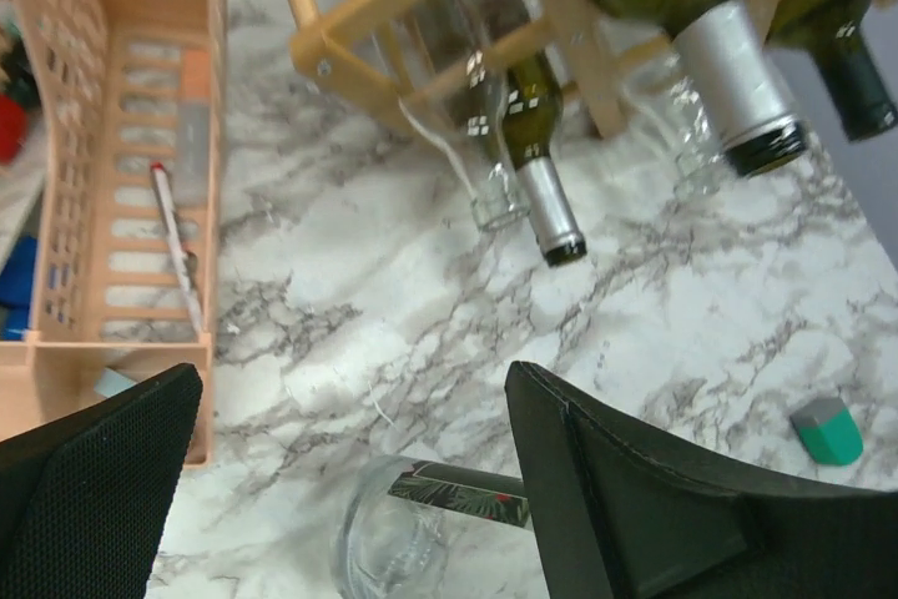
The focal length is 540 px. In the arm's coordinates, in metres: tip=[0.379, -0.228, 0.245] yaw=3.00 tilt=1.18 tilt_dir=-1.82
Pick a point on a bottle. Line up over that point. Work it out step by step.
Bottle: at (815, 28)
Spot straight below the gripper: (272, 429)
Error right in the picture ~ 0.347 m
Error up in the picture ~ 0.271 m
Picture right, in the arm's axes = (cos(yaw), sin(yaw)) = (cos(3.00), sin(3.00)) = (-0.990, 0.141)
Picture up, in the arm's axes = (-sin(yaw), cos(yaw)) = (-0.141, -0.990)
Move = error right * picture right + error up * picture up = 0.347 * (-0.990, 0.141) + 0.271 * (-0.141, -0.990) = (-0.382, -0.219) m
Target = tip + move = (0.379, -0.228) + (-0.382, -0.219) = (-0.003, -0.447) m
Distance to move = sqrt((-0.382)**2 + (-0.219)**2) = 0.440 m
Lined up to begin with (within 0.02 m)? 0.440 >= 0.02, so no
